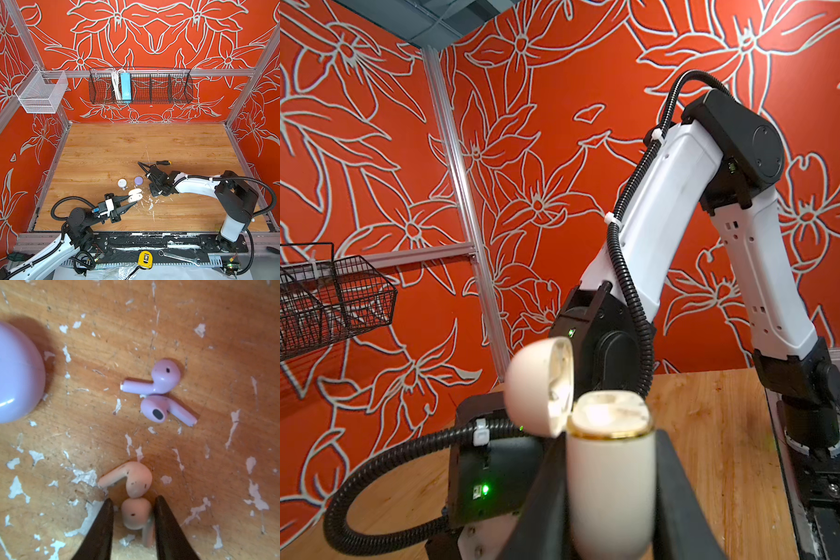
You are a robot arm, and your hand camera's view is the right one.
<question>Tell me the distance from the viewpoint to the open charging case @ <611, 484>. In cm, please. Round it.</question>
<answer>Maybe 7 cm.</answer>
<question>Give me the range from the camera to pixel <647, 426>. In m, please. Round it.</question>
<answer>Depth: 0.07 m.</answer>
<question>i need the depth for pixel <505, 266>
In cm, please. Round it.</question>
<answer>Looks like 99 cm.</answer>
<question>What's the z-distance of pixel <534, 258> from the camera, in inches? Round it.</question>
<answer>Its depth is about 37 in.</answer>
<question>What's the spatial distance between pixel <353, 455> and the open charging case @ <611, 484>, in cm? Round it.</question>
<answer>It's about 79 cm.</answer>
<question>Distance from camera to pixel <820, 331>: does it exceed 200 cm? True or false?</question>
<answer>false</answer>
